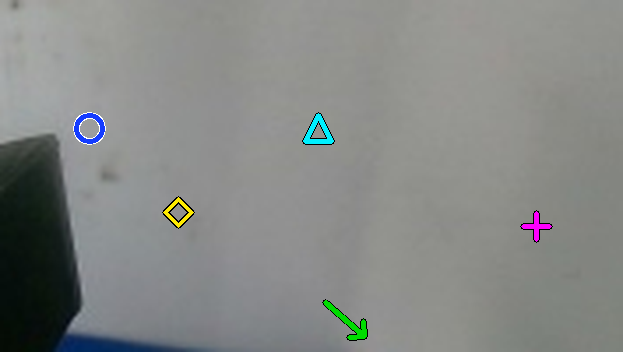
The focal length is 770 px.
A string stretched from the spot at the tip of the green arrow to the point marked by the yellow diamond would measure 0.10 metres.
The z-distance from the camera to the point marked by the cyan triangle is 0.30 metres.
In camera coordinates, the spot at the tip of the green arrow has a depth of 0.34 metres.
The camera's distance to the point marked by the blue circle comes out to 0.32 metres.
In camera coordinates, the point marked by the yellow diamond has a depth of 0.33 metres.
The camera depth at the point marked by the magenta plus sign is 0.31 metres.
